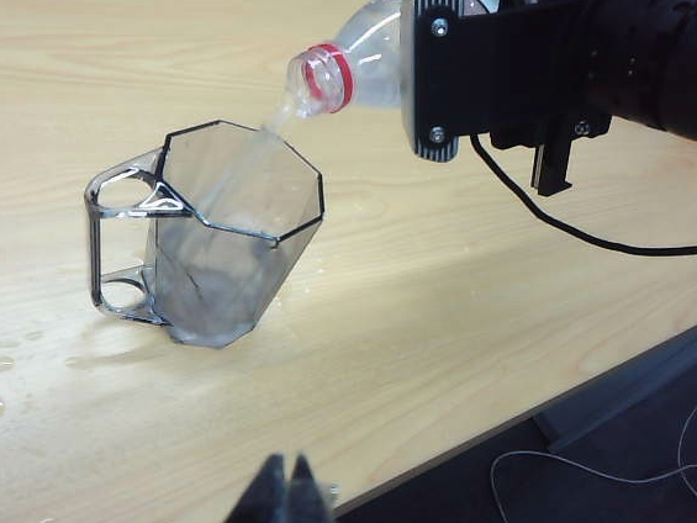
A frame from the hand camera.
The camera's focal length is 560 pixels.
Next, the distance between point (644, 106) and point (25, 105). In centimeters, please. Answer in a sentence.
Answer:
I'd say 39.1 cm.
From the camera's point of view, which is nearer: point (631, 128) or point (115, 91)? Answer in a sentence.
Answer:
Point (115, 91) sits closer.
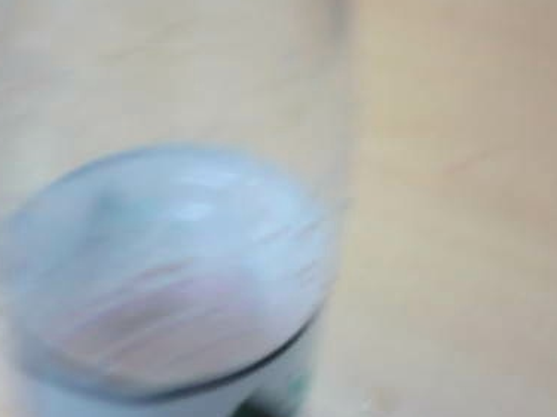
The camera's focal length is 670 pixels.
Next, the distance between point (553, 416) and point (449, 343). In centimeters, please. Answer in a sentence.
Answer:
I'd say 4.5 cm.
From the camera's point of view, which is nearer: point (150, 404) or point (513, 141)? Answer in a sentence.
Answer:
Point (150, 404) sits closer.
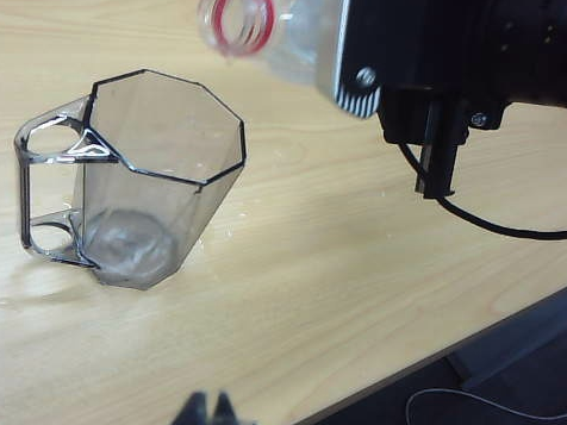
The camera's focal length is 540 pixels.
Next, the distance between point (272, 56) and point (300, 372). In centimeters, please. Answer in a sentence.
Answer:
I'd say 18.5 cm.
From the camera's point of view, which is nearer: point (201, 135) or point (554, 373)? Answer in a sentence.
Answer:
Point (201, 135) sits closer.
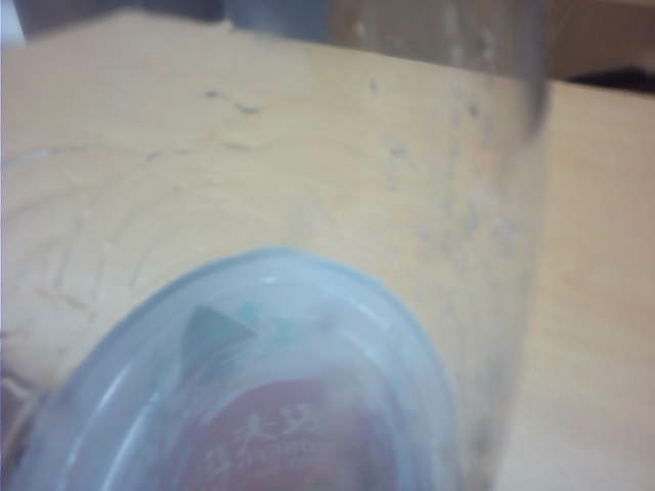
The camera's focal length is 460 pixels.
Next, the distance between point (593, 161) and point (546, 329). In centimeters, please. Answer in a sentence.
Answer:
I'd say 28.0 cm.
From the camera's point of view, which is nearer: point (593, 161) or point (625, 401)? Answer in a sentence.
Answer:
Point (625, 401) sits closer.
